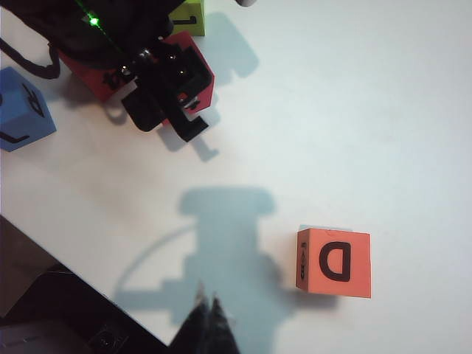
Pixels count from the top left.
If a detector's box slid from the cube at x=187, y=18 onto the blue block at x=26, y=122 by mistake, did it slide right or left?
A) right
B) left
B
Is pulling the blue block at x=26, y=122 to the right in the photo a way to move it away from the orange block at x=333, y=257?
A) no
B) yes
A
